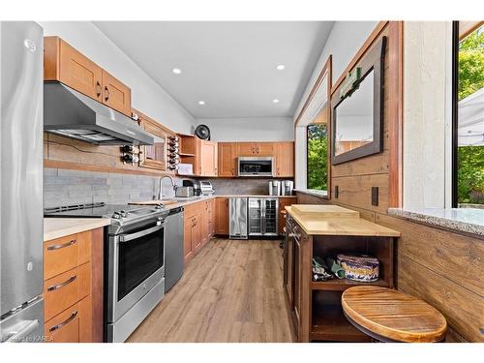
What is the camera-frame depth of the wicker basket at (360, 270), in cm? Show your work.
Edges: (336, 262), (379, 264)
True size parallel to the image plane ≈ 23.9 cm
Size in pixels = √((379 - 336)² + (264 - 262)²) = 43 px
Focal length ≈ 250 px
Depth = focal length × true size / size in pixels = 250 × 23.9 / 43 = 139.0 cm
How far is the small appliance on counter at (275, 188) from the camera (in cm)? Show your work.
Edges: (274, 179), (274, 195)
True size parallel to the image plane ≈ 34.9 cm
Size in pixels = 195 - 179 = 16 px
Depth = focal length × true size / size in pixels = 250 × 34.9 / 16 = 545.3 cm
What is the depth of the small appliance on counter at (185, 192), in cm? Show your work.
Edges: (175, 191), (194, 192)
True size parallel to the image plane ≈ 34.2 cm
Size in pixels = √((194 - 175)² + (192 - 191)²) = 19 px
Depth = focal length × true size / size in pixels = 250 × 34.2 / 19 = 450.0 cm
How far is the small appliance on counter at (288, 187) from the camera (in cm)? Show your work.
Edges: (287, 180), (287, 195)
True size parallel to the image plane ≈ 34.4 cm
Size in pixels = 195 - 180 = 15 px
Depth = focal length × true size / size in pixels = 250 × 34.4 / 15 = 573.3 cm
